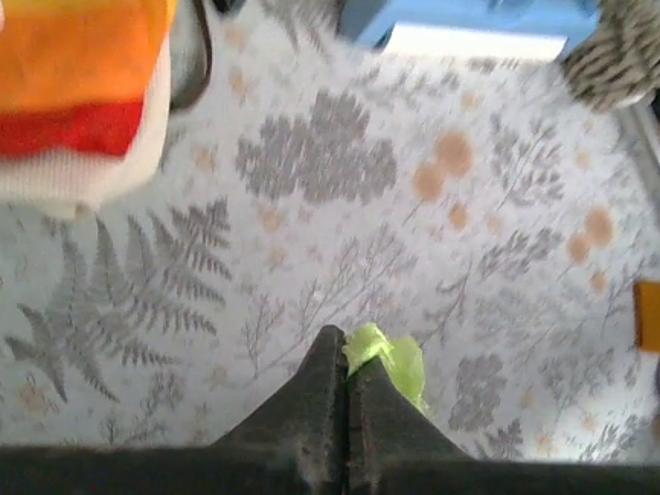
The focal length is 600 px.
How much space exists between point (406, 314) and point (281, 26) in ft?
0.747

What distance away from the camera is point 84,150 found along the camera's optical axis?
31.0 cm

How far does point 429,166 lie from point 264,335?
0.189m

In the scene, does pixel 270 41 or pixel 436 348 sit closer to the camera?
pixel 270 41

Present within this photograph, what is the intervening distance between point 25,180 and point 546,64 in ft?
1.431

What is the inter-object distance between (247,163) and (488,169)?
0.209m

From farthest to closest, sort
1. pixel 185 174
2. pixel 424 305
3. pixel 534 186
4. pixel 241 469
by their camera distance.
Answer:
pixel 534 186, pixel 424 305, pixel 185 174, pixel 241 469

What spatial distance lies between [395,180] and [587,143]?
0.698ft

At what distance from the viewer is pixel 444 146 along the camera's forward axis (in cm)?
47.8

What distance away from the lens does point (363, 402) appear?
0.097m

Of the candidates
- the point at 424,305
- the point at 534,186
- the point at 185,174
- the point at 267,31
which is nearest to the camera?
the point at 185,174

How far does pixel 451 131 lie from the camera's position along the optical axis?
1.579 feet

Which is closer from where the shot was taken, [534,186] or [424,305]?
[424,305]

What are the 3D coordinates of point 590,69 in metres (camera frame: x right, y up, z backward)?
(0.245, 0.167, -0.554)

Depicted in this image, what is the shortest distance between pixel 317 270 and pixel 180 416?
13.4 cm

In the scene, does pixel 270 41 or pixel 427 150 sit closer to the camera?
pixel 270 41

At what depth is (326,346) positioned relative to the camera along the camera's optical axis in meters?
0.131

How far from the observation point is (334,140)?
435 millimetres

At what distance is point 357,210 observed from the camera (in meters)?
0.439

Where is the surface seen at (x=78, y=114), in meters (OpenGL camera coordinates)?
(-0.127, 0.067, -0.307)

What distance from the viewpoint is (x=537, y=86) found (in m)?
0.524

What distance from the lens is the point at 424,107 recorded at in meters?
0.471

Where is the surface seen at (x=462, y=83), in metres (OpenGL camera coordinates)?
(0.108, 0.134, -0.487)
